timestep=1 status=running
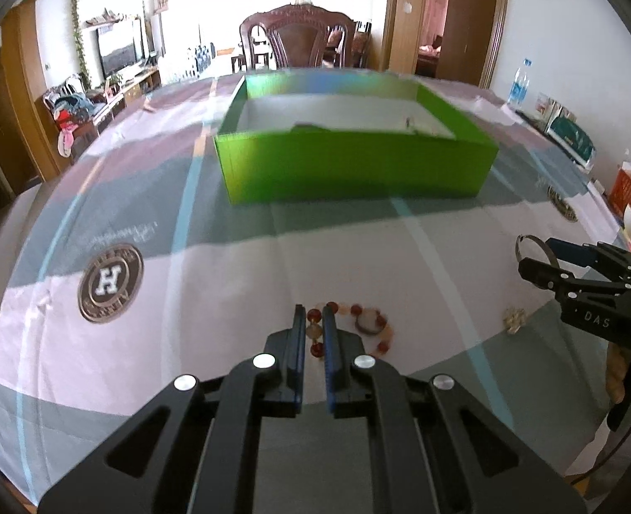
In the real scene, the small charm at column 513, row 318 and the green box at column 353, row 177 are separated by nineteen centimetres, point to point.
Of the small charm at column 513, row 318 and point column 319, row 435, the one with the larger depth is the small charm at column 513, row 318.
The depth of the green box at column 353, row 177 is twenty-two centimetres.
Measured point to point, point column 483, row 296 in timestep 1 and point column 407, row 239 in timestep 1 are eight centimetres apart.
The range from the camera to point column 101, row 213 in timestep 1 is twenty-two centimetres.
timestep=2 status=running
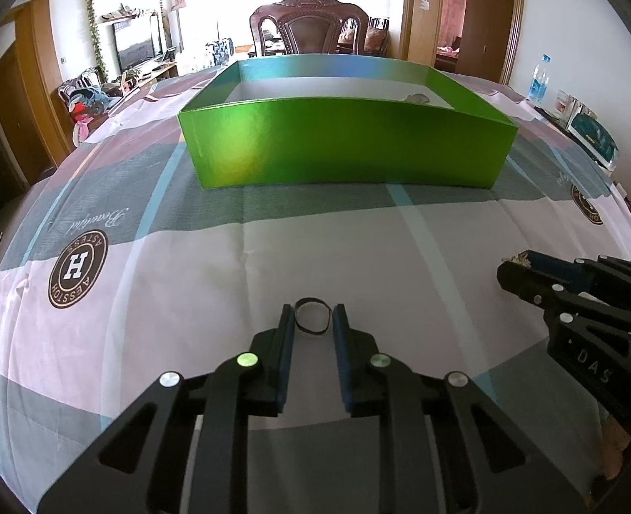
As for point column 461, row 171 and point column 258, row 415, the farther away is point column 461, row 171.
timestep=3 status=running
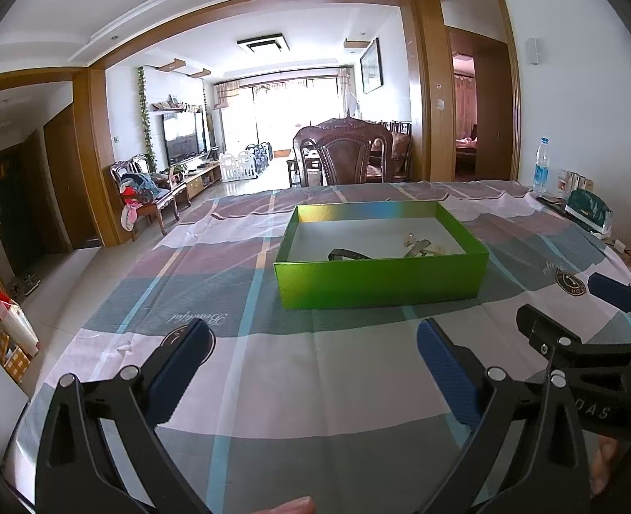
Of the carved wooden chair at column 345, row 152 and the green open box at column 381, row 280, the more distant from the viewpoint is the carved wooden chair.
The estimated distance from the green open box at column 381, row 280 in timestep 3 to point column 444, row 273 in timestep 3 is eight centimetres.
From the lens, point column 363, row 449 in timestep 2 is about nine centimetres away.
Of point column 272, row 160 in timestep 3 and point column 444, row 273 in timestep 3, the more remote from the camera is point column 272, row 160 in timestep 3.
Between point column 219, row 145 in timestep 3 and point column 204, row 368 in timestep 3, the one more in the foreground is point column 204, row 368 in timestep 3.
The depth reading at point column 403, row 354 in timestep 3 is twenty-five centimetres.
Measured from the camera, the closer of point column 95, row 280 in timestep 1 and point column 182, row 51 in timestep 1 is point column 95, row 280 in timestep 1.
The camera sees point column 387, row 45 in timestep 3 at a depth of two hundred forty-seven centimetres.
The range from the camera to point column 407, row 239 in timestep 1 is twenty-one centimetres.
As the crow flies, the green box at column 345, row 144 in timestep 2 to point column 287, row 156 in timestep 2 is four centimetres.
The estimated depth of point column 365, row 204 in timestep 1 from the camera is twenty-four centimetres.
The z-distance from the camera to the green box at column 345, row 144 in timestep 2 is seventeen centimetres.
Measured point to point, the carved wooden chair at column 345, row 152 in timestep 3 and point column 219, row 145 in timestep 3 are five hundred seven centimetres apart.
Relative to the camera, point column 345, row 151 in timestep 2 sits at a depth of seventeen centimetres.
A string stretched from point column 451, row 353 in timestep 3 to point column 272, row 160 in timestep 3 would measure five hundred seventy-four centimetres.
